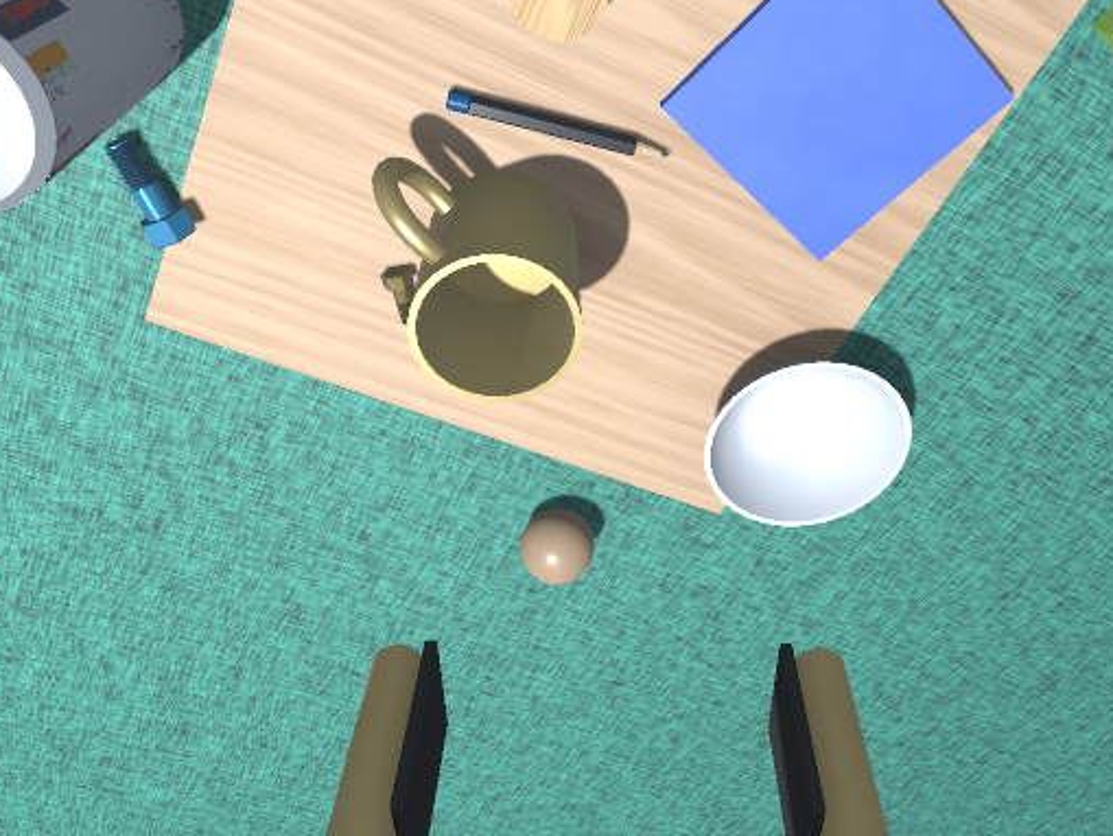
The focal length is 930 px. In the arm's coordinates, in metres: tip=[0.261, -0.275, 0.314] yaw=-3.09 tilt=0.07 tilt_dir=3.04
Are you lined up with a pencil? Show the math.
Pencil: pixel (549, 123)
Where the gripper would land: (561, 47)
Gap right in the image ≈ -0.006 m
Gap up in the image ≈ -0.030 m
Image right, in the arm's axes = (cos(yaw), sin(yaw)) = (cos(-3.09), sin(-3.09)) = (-0.999, -0.052)
Image up, in the arm's axes = (-sin(yaw), cos(yaw)) = (0.052, -0.999)
Move = gap right × image right + gap up × image up = -0.006 × (-0.999, -0.052) + (-0.030) × (0.052, -0.999) = (0.004, 0.030) m
Target = tip + move = (0.261, -0.275) + (0.004, 0.030) = (0.265, -0.245) m
Distance to move = √(0.004² + 0.030²) = 0.030 m
Lined up (within 0.02 m)? 0.030 ≥ 0.02, so no
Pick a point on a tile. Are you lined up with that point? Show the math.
Tile: pixel (838, 88)
Where the gripper would land: (561, 47)
Gap right in the image ≈ 0.117 m
Gap up in the image ≈ -0.017 m
Image right, in the arm's axes = (cos(yaw), sin(yaw)) = (cos(-3.09), sin(-3.09)) = (-0.999, -0.052)
Image up, in the arm's axes = (-sin(yaw), cos(yaw)) = (0.052, -0.999)
Move = gap right × image right + gap up × image up = 0.117 × (-0.999, -0.052) + (-0.017) × (0.052, -0.999) = (-0.118, 0.011) m
Target = tip + move = (0.261, -0.275) + (-0.118, 0.011) = (0.143, -0.264) m
Distance to move = √((-0.118)² + 0.011²) = 0.119 m
Lined up (within 0.02 m)? 0.119 ≥ 0.02, so no
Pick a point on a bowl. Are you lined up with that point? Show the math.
Bowl: pixel (807, 443)
Where the gripper would land: (561, 47)
Gap right in the image ≈ 0.127 m
Gap up in the image ≈ -0.211 m
Image right, in the arm's axes = (cos(yaw), sin(yaw)) = (cos(-3.09), sin(-3.09)) = (-0.999, -0.052)
Image up, in the arm's axes = (-sin(yaw), cos(yaw)) = (0.052, -0.999)
Move = gap right × image right + gap up × image up = 0.127 × (-0.999, -0.052) + (-0.211) × (0.052, -0.999) = (-0.138, 0.204) m
Target = tip + move = (0.261, -0.275) + (-0.138, 0.204) = (0.123, -0.071) m
Distance to move = √((-0.138)² + 0.204²) = 0.246 m
Lined up (within 0.02 m)? 0.246 ≥ 0.02, so no
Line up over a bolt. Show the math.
Bolt: pixel (399, 287)
Where the gripper would land: (561, 47)
Gap right in the image ≈ -0.076 m
Gap up in the image ≈ -0.104 m
Image right, in the arm's axes = (cos(yaw), sin(yaw)) = (cos(-3.09), sin(-3.09)) = (-0.999, -0.052)
Image up, in the arm's axes = (-sin(yaw), cos(yaw)) = (0.052, -0.999)
Move = gap right × image right + gap up × image up = -0.076 × (-0.999, -0.052) + (-0.104) × (0.052, -0.999) = (0.071, 0.108) m
Target = tip + move = (0.261, -0.275) + (0.071, 0.108) = (0.332, -0.167) m
Distance to move = √(0.071² + 0.108²) = 0.129 m
Lined up before the move (within 0.02 m)? 0.129 ≥ 0.02, so no
